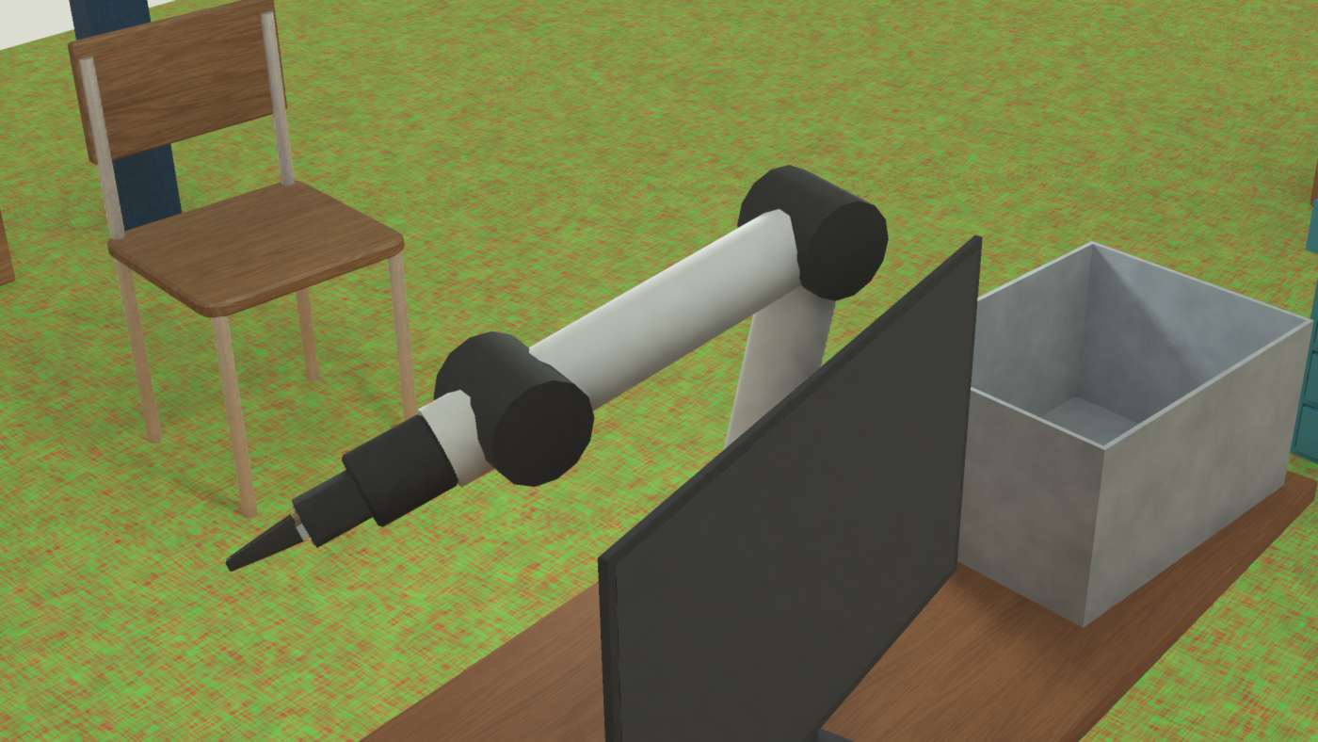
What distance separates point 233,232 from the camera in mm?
3410

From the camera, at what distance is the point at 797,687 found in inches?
59.20

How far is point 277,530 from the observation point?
4.661 feet

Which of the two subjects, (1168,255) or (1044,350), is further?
(1168,255)

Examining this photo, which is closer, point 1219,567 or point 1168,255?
point 1219,567

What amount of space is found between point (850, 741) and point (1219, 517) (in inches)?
22.72

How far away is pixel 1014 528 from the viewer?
1.883m

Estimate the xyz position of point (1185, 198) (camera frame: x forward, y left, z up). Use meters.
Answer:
(4.609, -1.379, 0.452)

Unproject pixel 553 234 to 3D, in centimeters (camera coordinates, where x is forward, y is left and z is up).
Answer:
(447.8, 26.9, 34.6)

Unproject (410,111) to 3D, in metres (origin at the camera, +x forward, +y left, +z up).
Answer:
(5.273, 0.743, 0.777)

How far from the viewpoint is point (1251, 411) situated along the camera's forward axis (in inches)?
77.01

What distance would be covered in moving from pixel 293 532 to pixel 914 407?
0.552m

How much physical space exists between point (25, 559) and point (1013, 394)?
196.8cm

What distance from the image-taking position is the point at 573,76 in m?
5.517

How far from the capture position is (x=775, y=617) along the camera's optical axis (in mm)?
1425

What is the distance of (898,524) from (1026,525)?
312 millimetres

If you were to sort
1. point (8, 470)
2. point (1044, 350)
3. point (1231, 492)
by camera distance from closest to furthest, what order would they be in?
point (1231, 492) < point (1044, 350) < point (8, 470)

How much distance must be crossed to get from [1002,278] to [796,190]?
2.696 m

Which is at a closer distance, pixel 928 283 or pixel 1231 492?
pixel 928 283

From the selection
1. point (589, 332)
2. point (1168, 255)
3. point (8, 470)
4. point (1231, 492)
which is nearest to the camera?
point (589, 332)

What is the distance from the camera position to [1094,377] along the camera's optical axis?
224.3cm

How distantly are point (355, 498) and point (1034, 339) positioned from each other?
1030 mm

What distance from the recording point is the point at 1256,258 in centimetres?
428.4
